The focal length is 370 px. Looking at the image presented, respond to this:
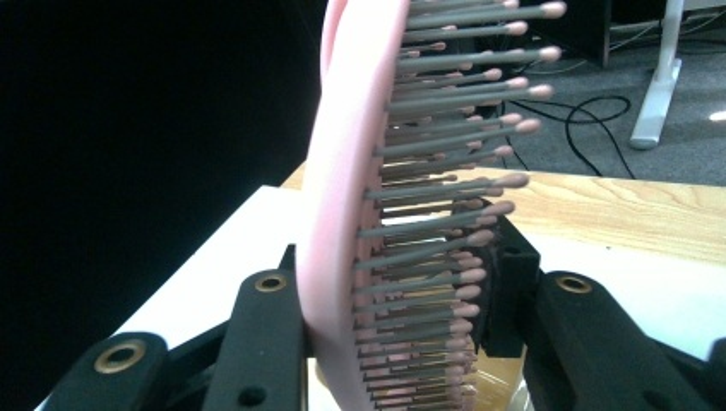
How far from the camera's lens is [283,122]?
4.139ft

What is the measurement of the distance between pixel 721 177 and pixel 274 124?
1260 mm

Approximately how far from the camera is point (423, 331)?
0.08 m

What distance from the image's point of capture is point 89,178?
0.88m

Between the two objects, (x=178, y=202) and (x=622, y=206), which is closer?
(x=622, y=206)

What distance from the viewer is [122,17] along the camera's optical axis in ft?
2.82

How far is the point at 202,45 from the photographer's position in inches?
39.83

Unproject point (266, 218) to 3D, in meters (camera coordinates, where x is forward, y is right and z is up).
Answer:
(0.443, -0.114, -0.016)

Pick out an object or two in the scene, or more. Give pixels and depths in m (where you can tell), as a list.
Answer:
- bristles [446,197]
- hairbrush [343,213]: 0.060 m

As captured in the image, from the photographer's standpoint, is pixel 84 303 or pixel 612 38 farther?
pixel 612 38

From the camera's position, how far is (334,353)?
0.07 metres

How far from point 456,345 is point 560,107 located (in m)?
1.55

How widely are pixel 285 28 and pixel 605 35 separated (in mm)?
1085

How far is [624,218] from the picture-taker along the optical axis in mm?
295

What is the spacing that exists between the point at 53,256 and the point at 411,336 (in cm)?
106.0

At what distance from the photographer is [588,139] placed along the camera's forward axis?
3.999 ft

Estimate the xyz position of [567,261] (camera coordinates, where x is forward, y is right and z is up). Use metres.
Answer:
(0.263, 0.146, -0.040)

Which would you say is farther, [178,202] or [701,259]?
[178,202]
